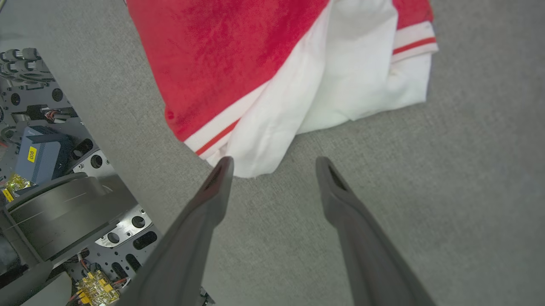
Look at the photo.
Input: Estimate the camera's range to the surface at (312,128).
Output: About 14.5 cm
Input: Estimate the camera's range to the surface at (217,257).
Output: About 17.4 cm
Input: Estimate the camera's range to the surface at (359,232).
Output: About 6.8 cm
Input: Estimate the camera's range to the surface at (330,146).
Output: About 14.3 cm
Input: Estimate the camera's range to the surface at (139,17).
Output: About 14.2 cm
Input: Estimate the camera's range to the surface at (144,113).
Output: About 15.6 cm
